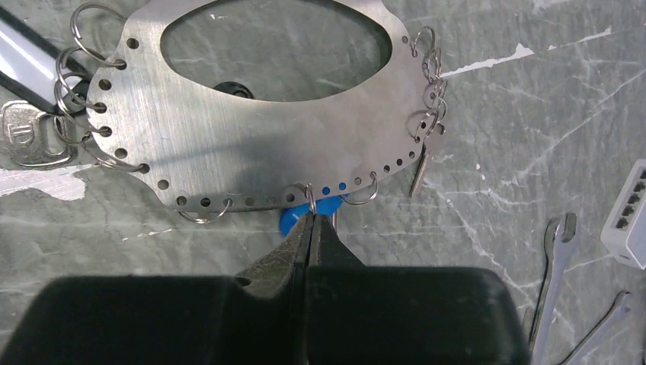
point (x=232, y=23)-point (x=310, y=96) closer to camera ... point (x=232, y=23)
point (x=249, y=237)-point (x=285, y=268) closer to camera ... point (x=285, y=268)
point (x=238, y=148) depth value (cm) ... 15.4
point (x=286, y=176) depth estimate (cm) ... 16.5
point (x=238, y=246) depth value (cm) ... 16.7
